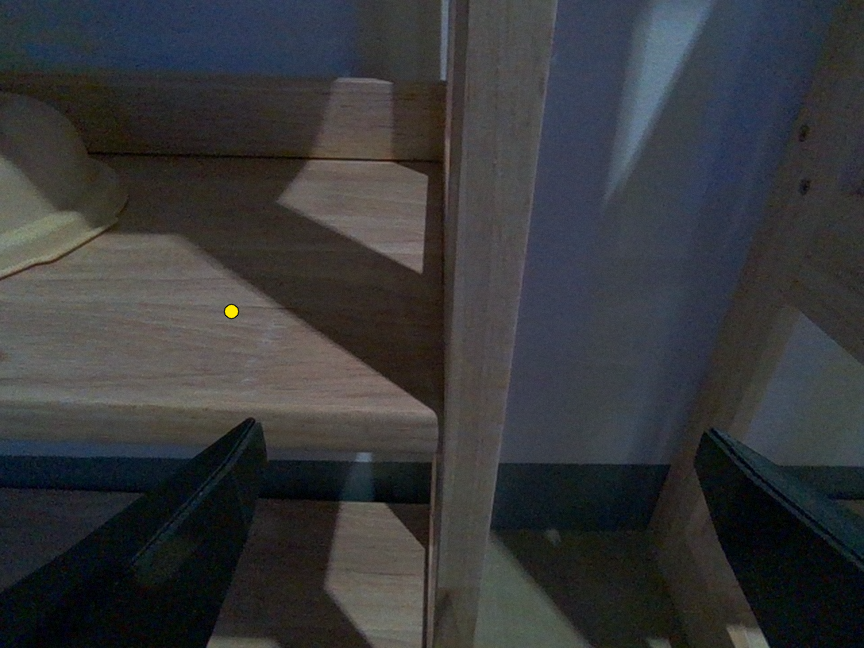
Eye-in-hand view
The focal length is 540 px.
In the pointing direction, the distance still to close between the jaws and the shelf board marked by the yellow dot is 0.123 m.
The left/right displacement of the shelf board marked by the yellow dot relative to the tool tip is 0.093 m left.
